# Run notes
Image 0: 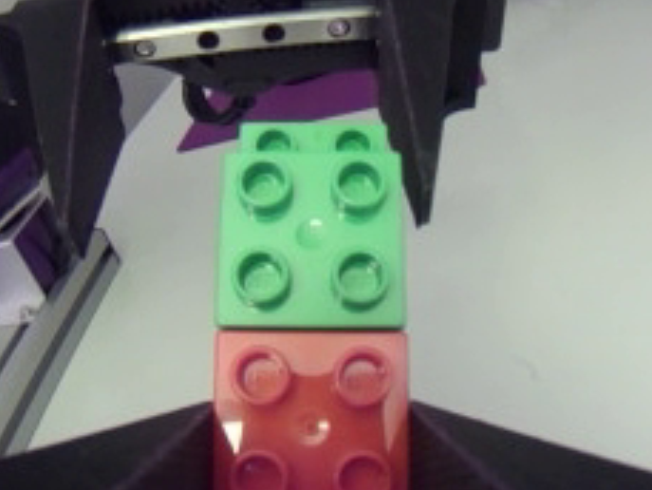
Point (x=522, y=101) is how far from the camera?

~23.5 inches

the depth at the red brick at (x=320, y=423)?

~4.2 inches

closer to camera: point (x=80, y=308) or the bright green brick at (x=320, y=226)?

The bright green brick at (x=320, y=226)

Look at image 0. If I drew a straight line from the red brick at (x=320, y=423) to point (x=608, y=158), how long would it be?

~17.3 inches

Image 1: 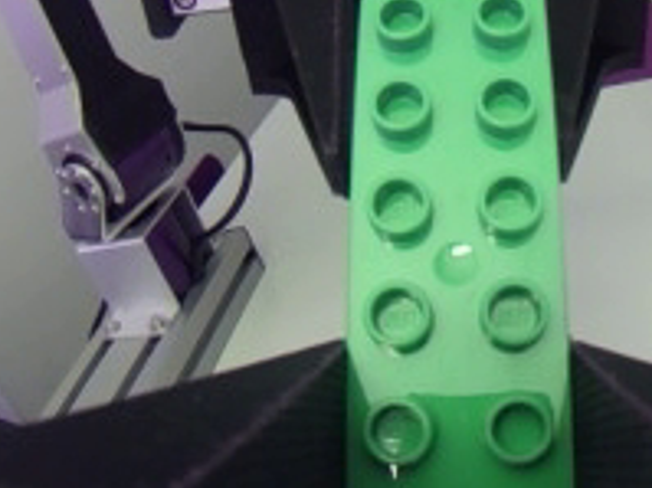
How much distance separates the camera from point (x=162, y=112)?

~17.6 inches

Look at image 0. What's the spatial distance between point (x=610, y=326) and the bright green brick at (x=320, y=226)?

~10.8 inches

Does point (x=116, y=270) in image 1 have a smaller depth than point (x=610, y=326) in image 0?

No

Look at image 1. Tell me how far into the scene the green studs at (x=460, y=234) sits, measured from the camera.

~4.4 inches

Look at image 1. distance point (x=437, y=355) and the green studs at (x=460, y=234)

~0.8 inches

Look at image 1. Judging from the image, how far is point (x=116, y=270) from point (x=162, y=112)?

~4.0 inches

